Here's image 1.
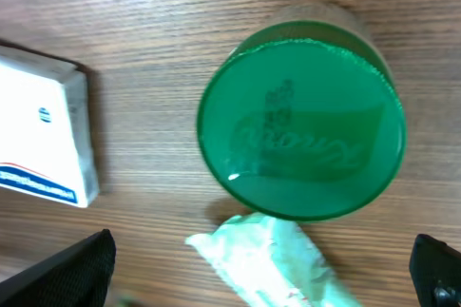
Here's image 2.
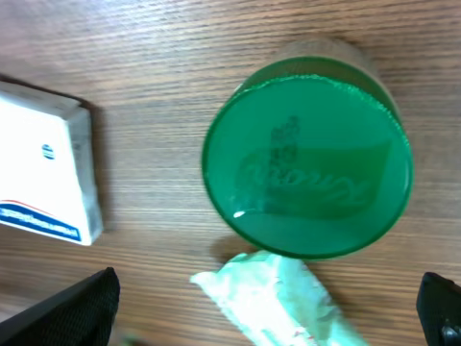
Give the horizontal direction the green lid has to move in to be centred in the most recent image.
Left
